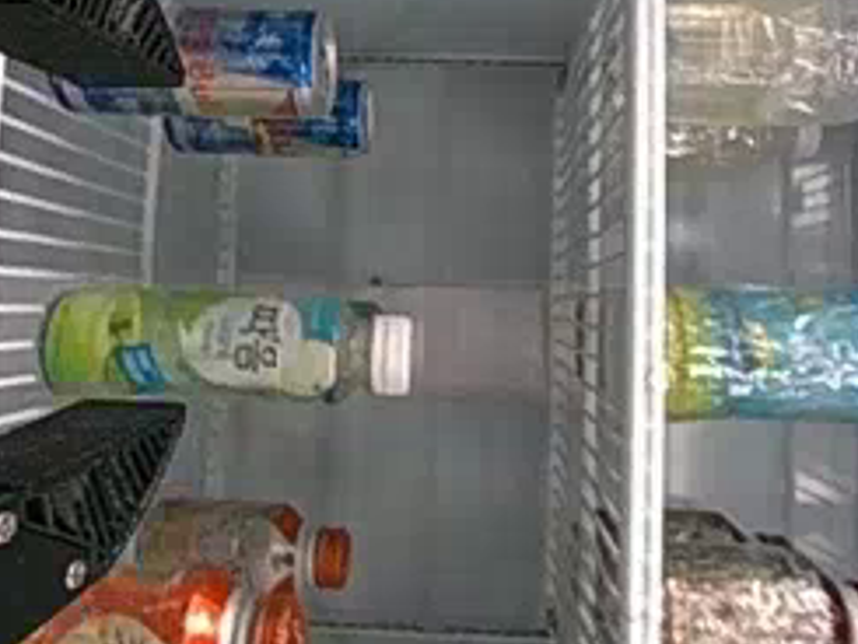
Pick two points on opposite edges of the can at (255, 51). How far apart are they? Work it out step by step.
Real size ≈ 5.0 cm
Edges: (255, 12), (255, 117)
Size in pixels = 117 - 12 = 105 px
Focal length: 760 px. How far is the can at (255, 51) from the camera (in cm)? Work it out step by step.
Depth = focal length · real size / size in pixels = 760 · 5.0 / 105 = 36.2 cm
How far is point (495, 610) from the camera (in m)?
0.62
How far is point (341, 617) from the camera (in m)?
0.63
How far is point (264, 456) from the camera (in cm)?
64.7
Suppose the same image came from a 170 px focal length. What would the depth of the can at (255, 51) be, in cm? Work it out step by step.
Depth = focal length · real size / size in pixels = 170 · 5.0 / 105 = 8.1 cm
